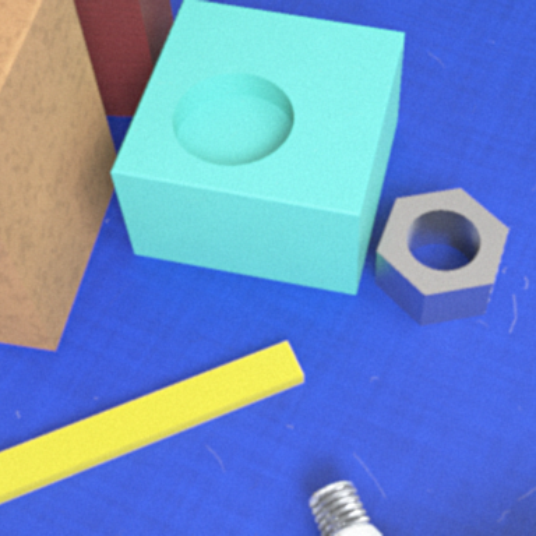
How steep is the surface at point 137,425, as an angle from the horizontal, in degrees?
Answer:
0
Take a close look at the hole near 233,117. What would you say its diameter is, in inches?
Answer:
1.3
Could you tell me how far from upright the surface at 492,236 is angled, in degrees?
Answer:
90
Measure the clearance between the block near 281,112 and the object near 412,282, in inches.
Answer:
0.2
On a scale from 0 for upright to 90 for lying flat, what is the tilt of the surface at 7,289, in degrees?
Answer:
0
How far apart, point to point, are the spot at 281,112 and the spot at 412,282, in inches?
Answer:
2.4
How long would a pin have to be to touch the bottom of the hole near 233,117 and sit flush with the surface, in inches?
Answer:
0.4
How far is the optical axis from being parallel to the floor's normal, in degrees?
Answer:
33
